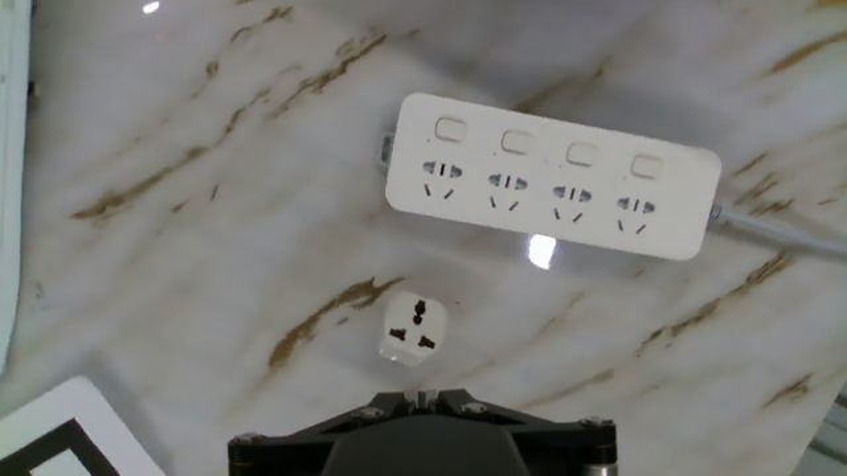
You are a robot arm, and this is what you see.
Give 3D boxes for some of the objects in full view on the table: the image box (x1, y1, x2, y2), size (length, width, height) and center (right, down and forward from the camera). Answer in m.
- white plug adapter: [380, 292, 447, 366]; [0.043, 0.040, 0.041]; [-0.007, 0.058, 0.392] m

